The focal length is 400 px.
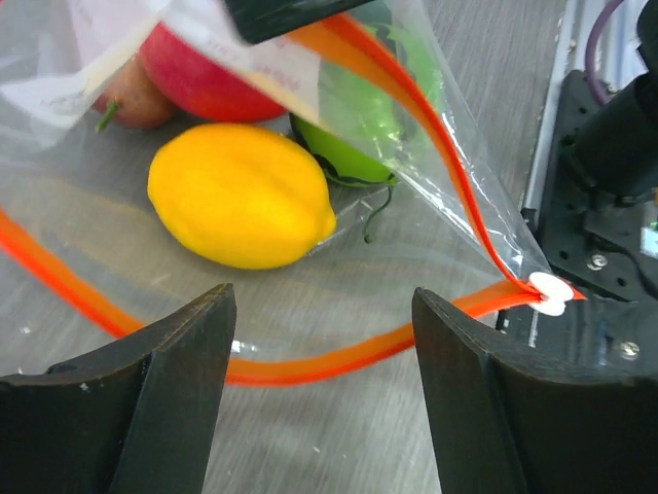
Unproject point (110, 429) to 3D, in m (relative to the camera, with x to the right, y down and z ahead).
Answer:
(-0.035, 0.029, 0.064)

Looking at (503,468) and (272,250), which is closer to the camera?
(503,468)

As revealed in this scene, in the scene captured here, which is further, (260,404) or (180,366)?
(260,404)

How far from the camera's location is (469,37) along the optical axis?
1.132ft

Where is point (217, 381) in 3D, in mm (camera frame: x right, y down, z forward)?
(-35, 41, 124)

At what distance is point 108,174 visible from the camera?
0.736 ft

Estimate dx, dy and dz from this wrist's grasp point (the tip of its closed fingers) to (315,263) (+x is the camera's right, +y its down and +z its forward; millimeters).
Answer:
(-6, -8, 76)

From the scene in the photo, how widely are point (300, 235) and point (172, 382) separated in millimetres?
95

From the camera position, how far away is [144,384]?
0.076 meters

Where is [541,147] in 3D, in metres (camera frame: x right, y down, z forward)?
(0.159, -0.076, 0.300)

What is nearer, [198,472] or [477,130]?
[198,472]

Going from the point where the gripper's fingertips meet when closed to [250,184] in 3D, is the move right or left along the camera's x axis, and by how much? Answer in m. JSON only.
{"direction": "left", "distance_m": 0.031}

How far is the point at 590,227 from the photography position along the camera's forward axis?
0.853 ft

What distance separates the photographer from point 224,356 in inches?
5.26

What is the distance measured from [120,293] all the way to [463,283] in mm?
187

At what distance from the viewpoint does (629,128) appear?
23.9 centimetres

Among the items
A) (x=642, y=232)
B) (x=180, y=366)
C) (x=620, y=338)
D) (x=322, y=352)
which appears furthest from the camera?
(x=642, y=232)

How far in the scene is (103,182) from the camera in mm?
221

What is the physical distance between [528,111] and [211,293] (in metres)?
0.298

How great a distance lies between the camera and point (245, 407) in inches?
7.37

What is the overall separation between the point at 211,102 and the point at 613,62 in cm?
38.2

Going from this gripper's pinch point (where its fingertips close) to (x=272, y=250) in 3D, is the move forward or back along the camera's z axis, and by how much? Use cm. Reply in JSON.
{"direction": "forward", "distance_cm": 2.5}

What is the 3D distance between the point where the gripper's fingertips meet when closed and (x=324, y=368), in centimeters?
5.9

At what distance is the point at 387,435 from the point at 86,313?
0.509 ft

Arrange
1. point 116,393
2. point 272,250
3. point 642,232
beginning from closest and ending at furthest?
point 116,393, point 272,250, point 642,232

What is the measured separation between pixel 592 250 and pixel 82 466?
28.7cm

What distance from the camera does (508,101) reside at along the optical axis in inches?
12.53
